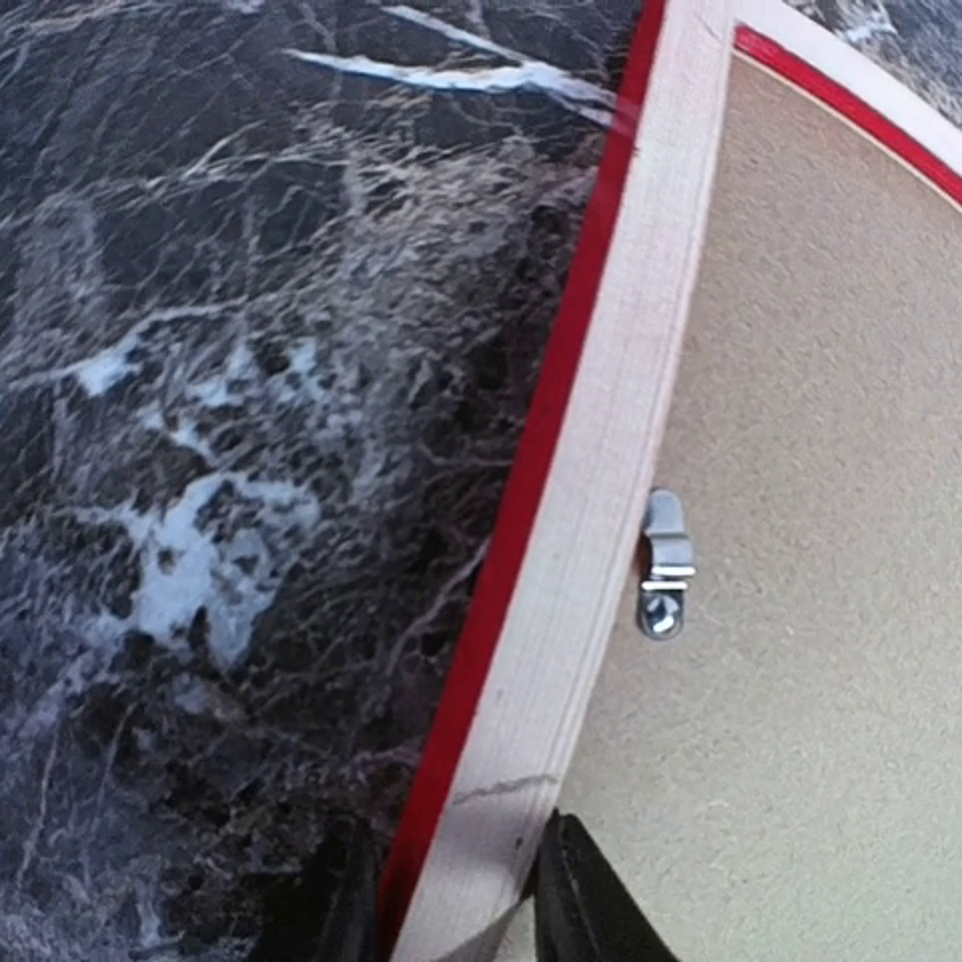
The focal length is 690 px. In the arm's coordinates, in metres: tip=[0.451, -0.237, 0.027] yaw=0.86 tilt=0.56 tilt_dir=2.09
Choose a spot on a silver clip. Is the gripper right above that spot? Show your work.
Silver clip: pixel (668, 572)
Going straight down, the gripper lands at: (456, 847)
Gap right in the picture ≈ 0.033 m
Gap up in the picture ≈ 0.040 m
Picture right, in the arm's axes = (cos(yaw), sin(yaw)) = (cos(0.86), sin(0.86)) = (0.652, 0.758)
Picture up, in the arm's axes = (-sin(yaw), cos(yaw)) = (-0.758, 0.652)
Move = gap right × picture right + gap up × picture up = 0.033 × (0.652, 0.758) + 0.040 × (-0.758, 0.652) = (-0.009, 0.051) m
Goal = tip + move = (0.451, -0.237) + (-0.009, 0.051) = (0.442, -0.186) m
Length of the move = √((-0.009)² + 0.051²) = 0.052 m
Lined up (within 0.02 m)? 0.052 ≥ 0.02, so no
